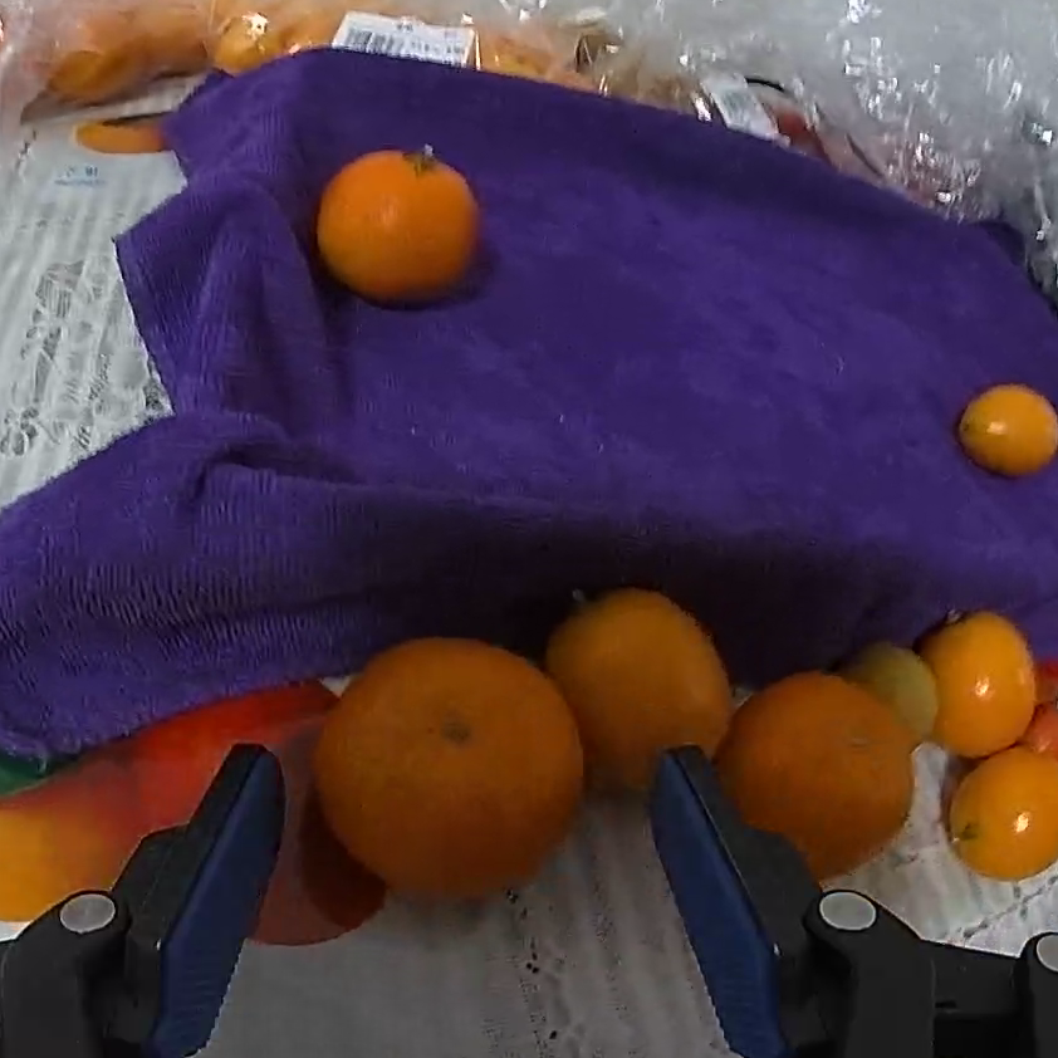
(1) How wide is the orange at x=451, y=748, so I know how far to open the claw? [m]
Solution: 0.040 m
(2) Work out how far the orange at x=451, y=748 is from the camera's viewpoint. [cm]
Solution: 10.7 cm
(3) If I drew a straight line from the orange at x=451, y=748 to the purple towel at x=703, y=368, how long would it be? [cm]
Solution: 15.1 cm
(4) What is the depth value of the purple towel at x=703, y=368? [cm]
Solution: 21.2 cm
